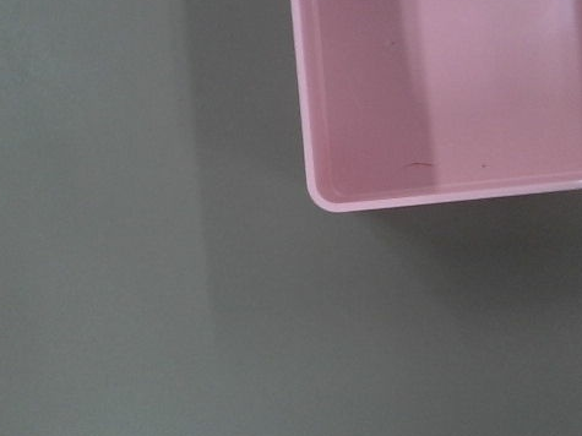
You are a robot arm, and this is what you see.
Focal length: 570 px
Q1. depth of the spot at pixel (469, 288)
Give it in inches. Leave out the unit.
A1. 14.4

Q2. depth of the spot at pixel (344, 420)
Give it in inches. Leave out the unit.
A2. 14.6

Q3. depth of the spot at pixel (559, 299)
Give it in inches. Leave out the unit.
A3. 14.2

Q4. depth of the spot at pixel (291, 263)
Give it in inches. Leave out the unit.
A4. 14.8

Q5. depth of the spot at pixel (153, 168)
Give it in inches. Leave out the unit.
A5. 15.1

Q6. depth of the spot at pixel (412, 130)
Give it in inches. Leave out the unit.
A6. 14.5

